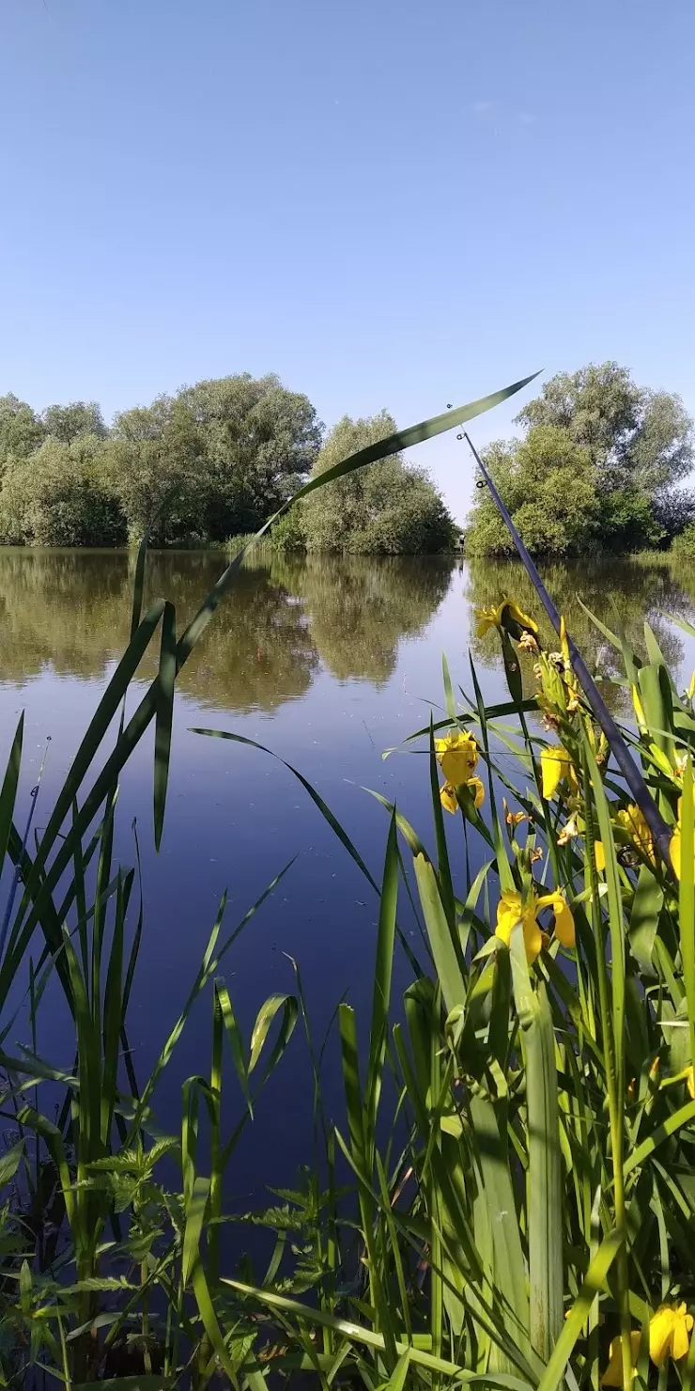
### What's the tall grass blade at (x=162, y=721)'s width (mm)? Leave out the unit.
17

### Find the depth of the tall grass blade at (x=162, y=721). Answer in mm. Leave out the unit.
1172

